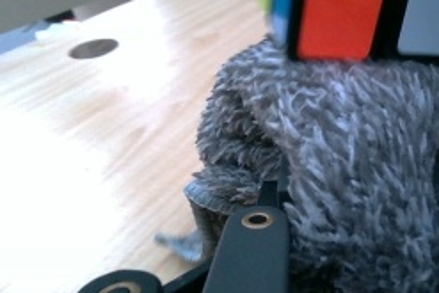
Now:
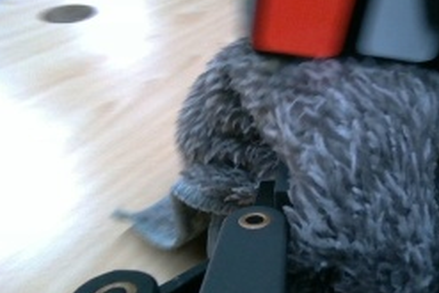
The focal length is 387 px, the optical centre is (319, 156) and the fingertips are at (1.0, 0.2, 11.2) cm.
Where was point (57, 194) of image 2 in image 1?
[99, 219]
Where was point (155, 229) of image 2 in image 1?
[190, 248]
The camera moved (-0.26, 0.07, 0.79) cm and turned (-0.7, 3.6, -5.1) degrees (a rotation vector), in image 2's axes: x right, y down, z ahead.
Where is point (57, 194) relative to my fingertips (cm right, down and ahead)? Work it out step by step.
Same point in image 1: (99, 219)
Lens distortion: small
Without the rotation = (99, 219) rotated by (0.7, -3.6, 5.1) degrees = (61, 195)
Disparity in x = 61 − 57 = 4 px, too small to triangulate
Depth ≈ 20.5 cm
Right of the camera = (x − centre x) × depth / focal length = (57 − 319) × 20.5 / 387 = -13.9 cm
Down from the camera = (y − centre y) × depth / focal length = (194 − 156) × 20.5 / 387 = 2.0 cm
Offset = (right, down, depth) − fingertips = (-13.9, 2.0, 20.5) − (1.0, 0.2, 11.2) = (-14.9, 1.8, 9.3) cm
Would closing now pinch that exact spot? no
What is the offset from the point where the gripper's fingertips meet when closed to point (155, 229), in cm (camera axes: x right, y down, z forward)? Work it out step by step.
Same point in image 1: (190, 248)
Lens distortion: small
Without the rotation = (190, 248) rotated by (0.7, -3.6, 5.1) degrees = (155, 232)
Disparity in y = 232 − 229 = 3 px, too small to triangulate
Depth ≈ 18.7 cm
Right of the camera = (x − centre x) × depth / focal length = (155 − 319) × 18.7 / 387 = -7.9 cm
Down from the camera = (y − centre y) × depth / focal length = (229 − 156) × 18.7 / 387 = 3.5 cm
Offset = (right, down, depth) − fingertips = (-7.9, 3.5, 18.7) − (1.0, 0.2, 11.2) = (-8.9, 3.3, 7.5) cm
Would closing now pinch that exact spot? no
